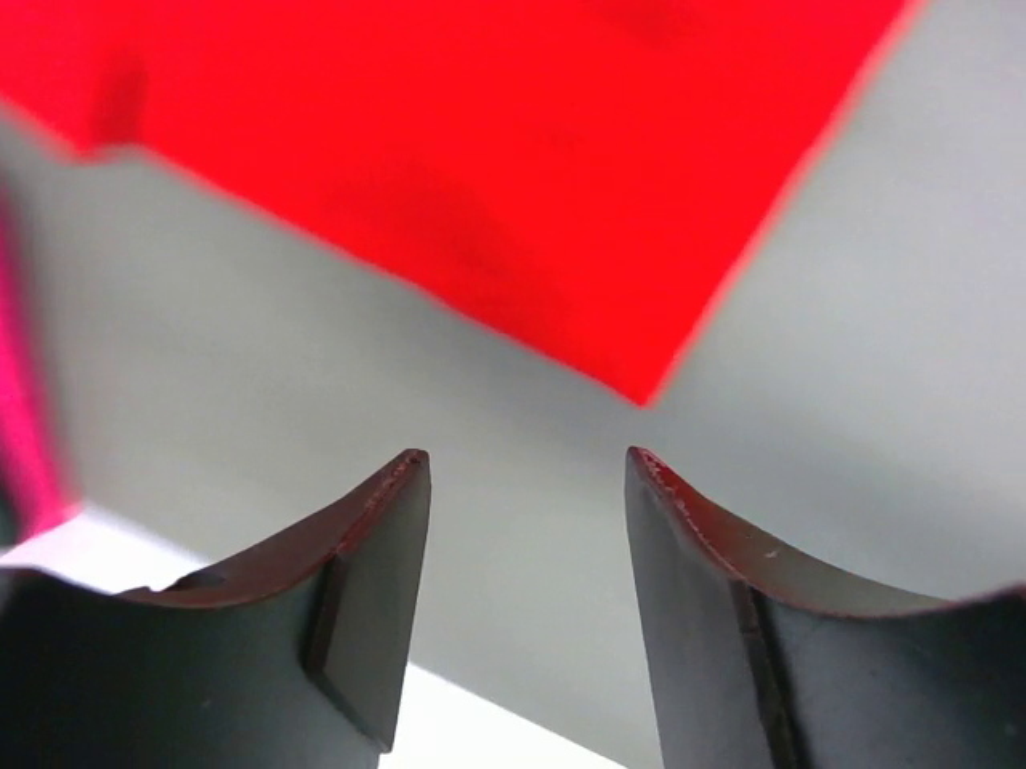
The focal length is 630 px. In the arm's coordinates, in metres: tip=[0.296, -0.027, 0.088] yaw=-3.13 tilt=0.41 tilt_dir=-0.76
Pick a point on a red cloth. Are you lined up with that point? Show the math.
Red cloth: pixel (565, 167)
Going straight down, the gripper lands at: (592, 329)
Offset right in the picture ~ -0.009 m
Offset up in the picture ~ 0.052 m
Picture right, in the arm's axes = (cos(yaw), sin(yaw)) = (cos(-3.13), sin(-3.13)) = (-1.000, -0.012)
Picture up, in the arm's axes = (-sin(yaw), cos(yaw)) = (0.012, -1.000)
Move = offset right * picture right + offset up * picture up = -0.009 * (-1.000, -0.012) + 0.052 * (0.012, -1.000) = (0.010, -0.052) m
New position = tip + move = (0.296, -0.027) + (0.010, -0.052) = (0.306, -0.079) m
Distance to move = sqrt(0.010**2 + (-0.052)**2) = 0.053 m
Lined up (within 0.02 m)? 0.053 >= 0.02, so no
